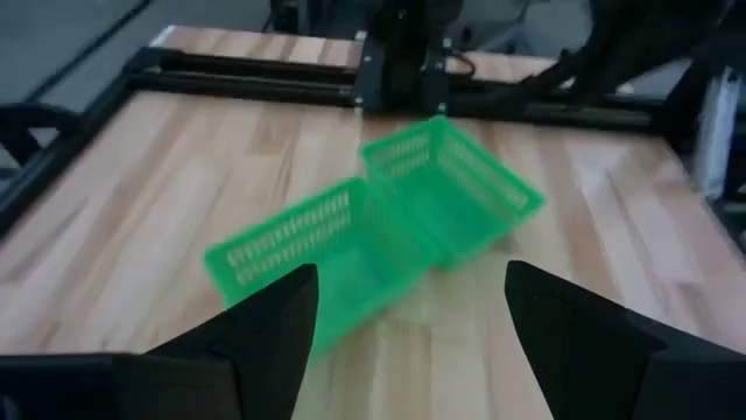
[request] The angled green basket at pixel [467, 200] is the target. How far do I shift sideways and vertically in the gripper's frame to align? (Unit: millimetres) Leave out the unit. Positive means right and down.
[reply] (93, 77)
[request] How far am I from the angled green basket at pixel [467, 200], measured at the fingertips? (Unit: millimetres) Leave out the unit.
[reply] 337
